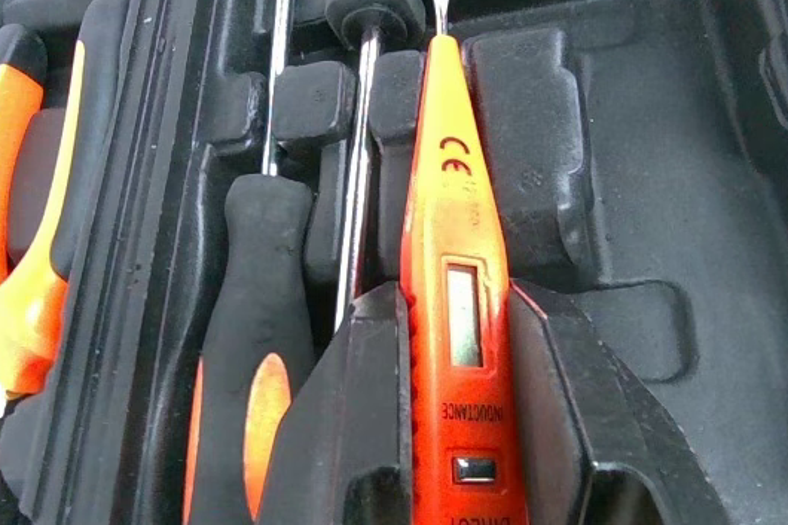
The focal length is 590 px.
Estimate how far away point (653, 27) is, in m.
0.127
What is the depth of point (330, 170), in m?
0.121
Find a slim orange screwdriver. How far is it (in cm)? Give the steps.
Location: (464, 284)
Edges: (405, 298), (506, 293)
Size in the image = sqrt((506 - 405)^2 + (298 - 293)^2) = 101 px
Actual size: about 1.6 cm
Depth = focal length * actual size / size in the image = 590 * 1.6 / 101 = 9.3 cm
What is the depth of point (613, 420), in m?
0.065
